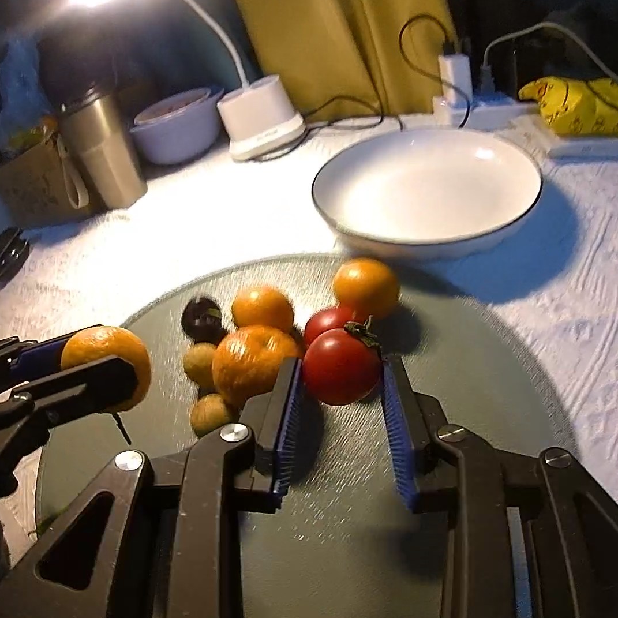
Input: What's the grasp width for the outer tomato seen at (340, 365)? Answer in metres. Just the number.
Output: 0.025
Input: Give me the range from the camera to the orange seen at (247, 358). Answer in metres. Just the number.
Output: 0.151
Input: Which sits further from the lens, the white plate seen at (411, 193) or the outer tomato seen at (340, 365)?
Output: white plate
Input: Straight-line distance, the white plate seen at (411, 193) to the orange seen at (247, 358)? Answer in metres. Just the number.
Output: 0.194
